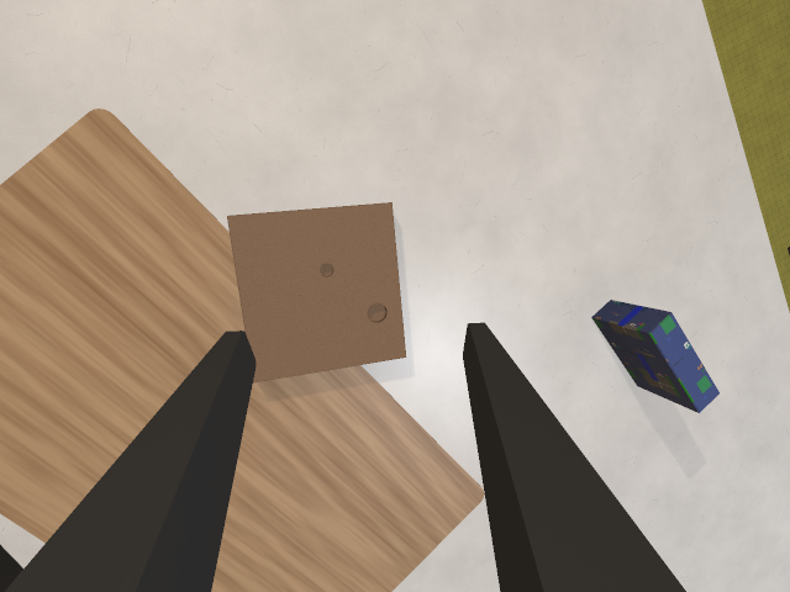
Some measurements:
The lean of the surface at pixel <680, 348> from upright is 90 deg.
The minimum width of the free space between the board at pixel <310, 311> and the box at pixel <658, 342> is 0.16m.
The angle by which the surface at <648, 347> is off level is 90 deg.
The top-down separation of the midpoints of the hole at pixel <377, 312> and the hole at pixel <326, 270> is 0.04m.
